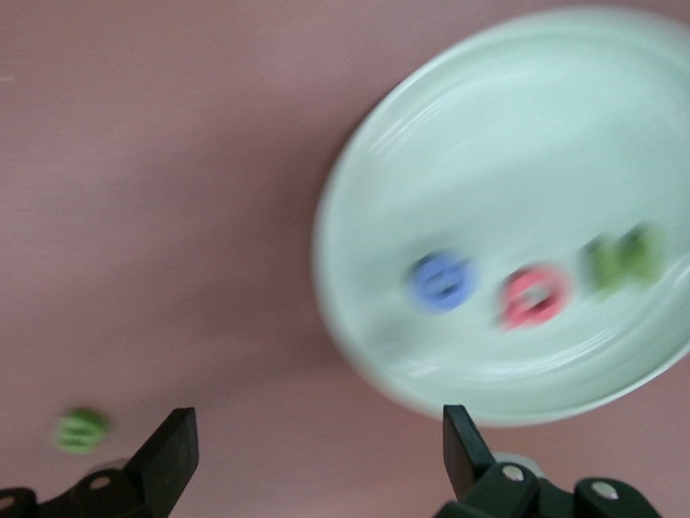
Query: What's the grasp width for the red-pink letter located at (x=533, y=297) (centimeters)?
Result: To grasp the red-pink letter located at (x=533, y=297), the gripper must open about 4 centimeters.
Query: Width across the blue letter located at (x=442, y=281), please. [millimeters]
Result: Width-wise, the blue letter located at (x=442, y=281) comes in at 34 millimeters.
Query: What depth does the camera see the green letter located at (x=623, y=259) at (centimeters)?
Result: The green letter located at (x=623, y=259) has a depth from the camera of 21 centimeters.
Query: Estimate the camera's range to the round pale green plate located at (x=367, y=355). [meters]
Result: The estimated depth of the round pale green plate located at (x=367, y=355) from the camera is 0.22 meters.
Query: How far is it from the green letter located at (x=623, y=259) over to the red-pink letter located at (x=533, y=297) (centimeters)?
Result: In the real scene, the green letter located at (x=623, y=259) and the red-pink letter located at (x=533, y=297) are separated by 5 centimeters, point to point.
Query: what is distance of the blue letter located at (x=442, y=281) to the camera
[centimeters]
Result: From the viewpoint of this photo, the blue letter located at (x=442, y=281) is 22 centimeters away.
